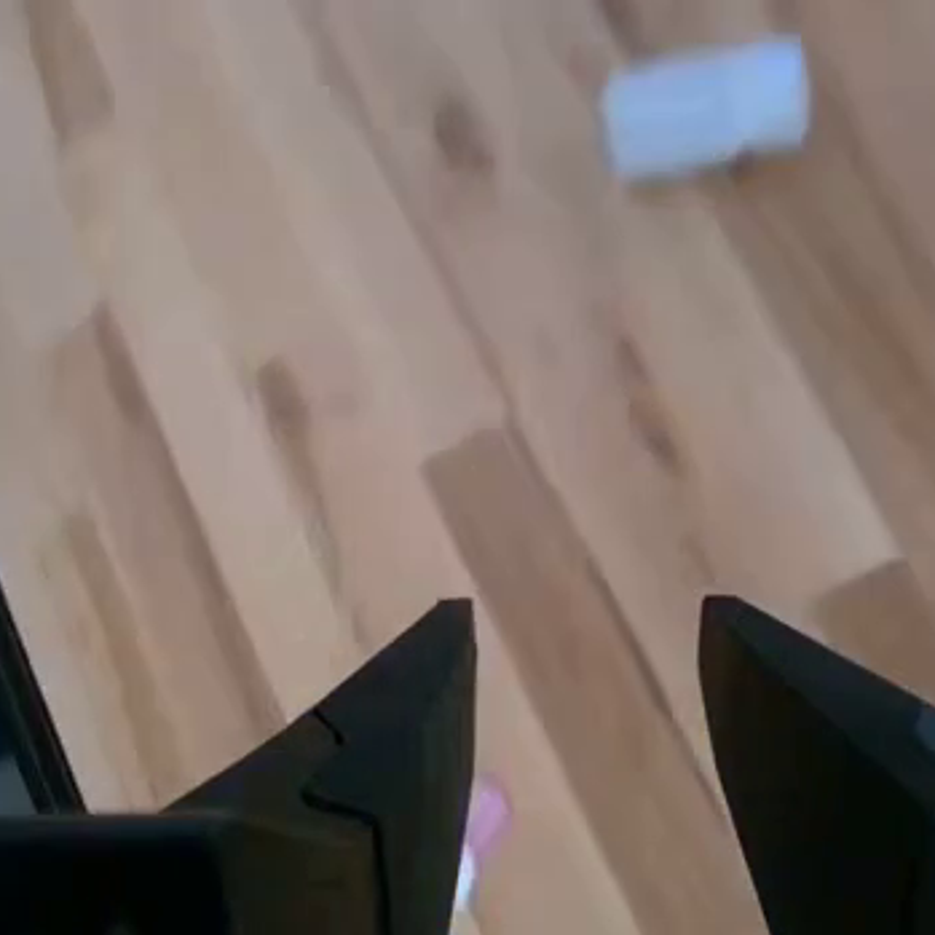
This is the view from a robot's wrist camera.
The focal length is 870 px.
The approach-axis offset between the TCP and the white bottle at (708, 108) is 19.9 cm.
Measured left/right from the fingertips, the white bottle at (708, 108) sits 4.9 cm to the right.
